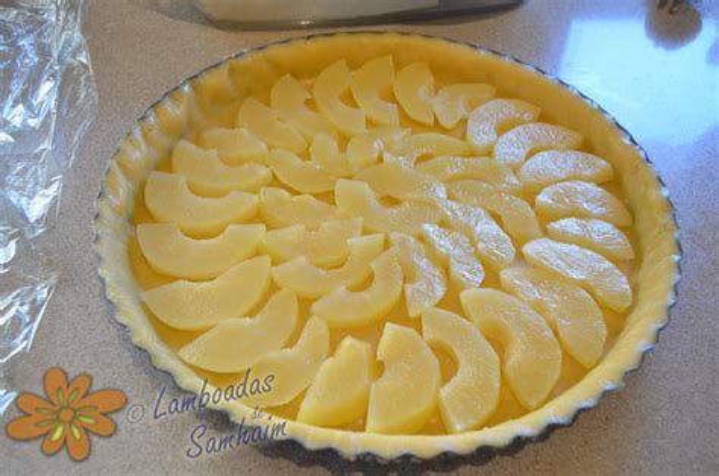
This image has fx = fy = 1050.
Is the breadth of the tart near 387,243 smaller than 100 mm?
No
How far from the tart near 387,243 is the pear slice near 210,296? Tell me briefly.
Approximately 93 mm.
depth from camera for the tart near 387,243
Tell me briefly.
Somewhere near 519 mm.
